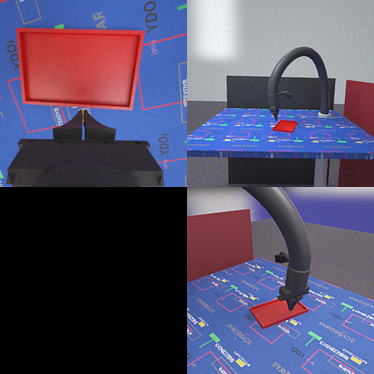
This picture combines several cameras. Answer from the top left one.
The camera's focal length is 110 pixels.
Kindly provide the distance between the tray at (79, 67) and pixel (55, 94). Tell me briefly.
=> I get 5.8 cm.
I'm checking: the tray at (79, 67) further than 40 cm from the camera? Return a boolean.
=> False
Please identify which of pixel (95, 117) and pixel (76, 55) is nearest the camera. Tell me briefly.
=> I'd say pixel (76, 55).
